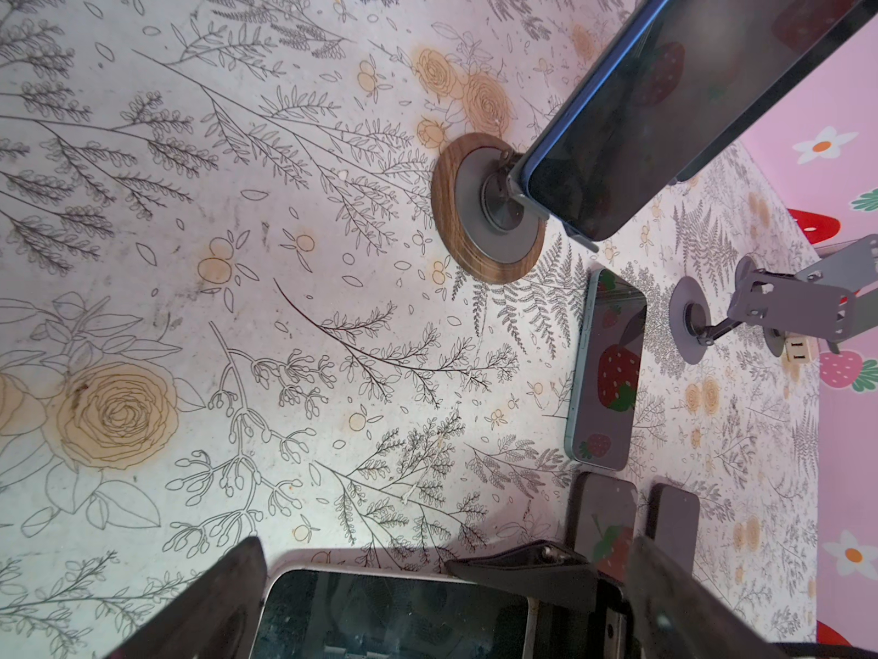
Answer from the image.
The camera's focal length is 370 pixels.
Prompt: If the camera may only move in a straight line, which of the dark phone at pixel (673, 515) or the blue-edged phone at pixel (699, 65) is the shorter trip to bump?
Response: the blue-edged phone

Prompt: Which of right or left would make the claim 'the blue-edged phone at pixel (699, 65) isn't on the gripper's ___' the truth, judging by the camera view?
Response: left

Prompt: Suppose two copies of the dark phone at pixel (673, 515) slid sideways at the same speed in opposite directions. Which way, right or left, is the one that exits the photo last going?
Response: left

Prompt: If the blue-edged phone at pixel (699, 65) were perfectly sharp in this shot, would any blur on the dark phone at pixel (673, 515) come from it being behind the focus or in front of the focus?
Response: behind the focus

